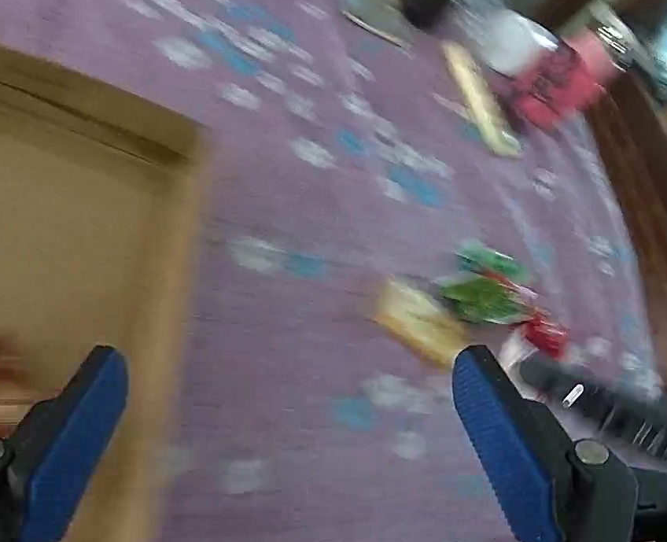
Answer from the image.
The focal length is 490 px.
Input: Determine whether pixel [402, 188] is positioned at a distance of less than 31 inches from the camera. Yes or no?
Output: Yes
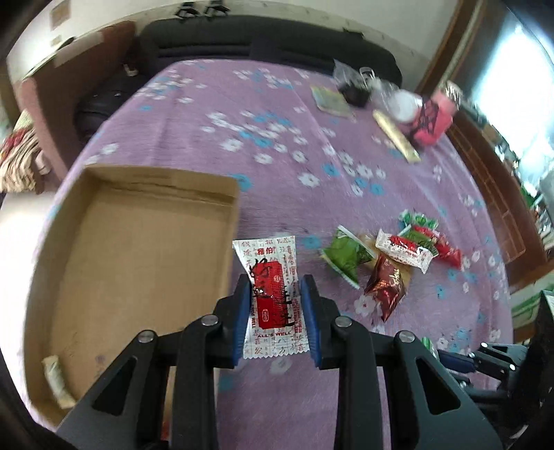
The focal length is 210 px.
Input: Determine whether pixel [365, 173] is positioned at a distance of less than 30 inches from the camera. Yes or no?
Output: Yes
